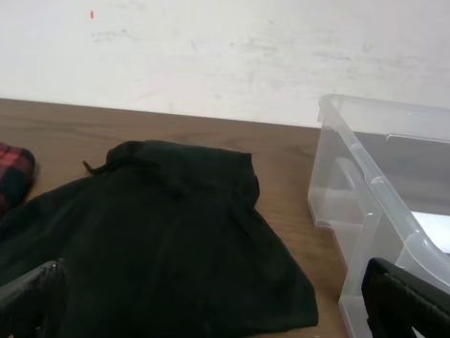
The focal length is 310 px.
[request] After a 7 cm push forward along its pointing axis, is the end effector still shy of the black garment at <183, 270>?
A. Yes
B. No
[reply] A.
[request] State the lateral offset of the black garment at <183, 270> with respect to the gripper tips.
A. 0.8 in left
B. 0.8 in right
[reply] A.
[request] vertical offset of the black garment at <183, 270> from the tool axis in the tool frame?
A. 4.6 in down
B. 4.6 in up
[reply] A.
